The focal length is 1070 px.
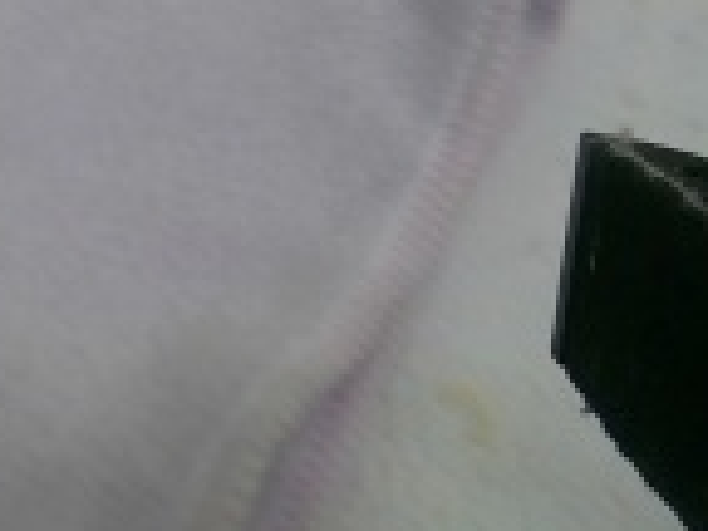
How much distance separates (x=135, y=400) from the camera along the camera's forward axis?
0.512 feet

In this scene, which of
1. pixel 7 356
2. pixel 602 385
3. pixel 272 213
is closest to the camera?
pixel 602 385

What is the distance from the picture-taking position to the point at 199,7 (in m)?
0.209

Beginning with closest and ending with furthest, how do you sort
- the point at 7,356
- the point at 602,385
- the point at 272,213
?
1. the point at 602,385
2. the point at 7,356
3. the point at 272,213

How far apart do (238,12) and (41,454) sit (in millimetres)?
100

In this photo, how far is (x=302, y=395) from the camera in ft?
0.528

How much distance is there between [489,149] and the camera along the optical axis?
196 millimetres

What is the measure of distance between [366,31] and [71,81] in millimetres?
58

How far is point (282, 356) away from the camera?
16.4cm

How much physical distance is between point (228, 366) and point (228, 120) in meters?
0.051

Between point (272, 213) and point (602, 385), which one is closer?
point (602, 385)

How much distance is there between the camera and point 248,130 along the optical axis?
19.1 cm

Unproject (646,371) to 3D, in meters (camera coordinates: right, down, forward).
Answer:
(0.023, 0.009, 0.098)

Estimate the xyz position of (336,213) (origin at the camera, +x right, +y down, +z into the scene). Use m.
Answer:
(-0.003, -0.009, 0.182)

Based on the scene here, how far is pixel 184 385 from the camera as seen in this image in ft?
0.522

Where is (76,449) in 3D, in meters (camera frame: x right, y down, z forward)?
(-0.039, 0.026, 0.150)

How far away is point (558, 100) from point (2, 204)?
10.2 cm

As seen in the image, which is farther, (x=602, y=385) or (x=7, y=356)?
(x=7, y=356)

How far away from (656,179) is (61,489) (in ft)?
0.296

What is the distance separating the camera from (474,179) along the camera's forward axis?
0.191 meters

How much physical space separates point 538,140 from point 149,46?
0.073 m

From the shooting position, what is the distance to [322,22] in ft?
0.692
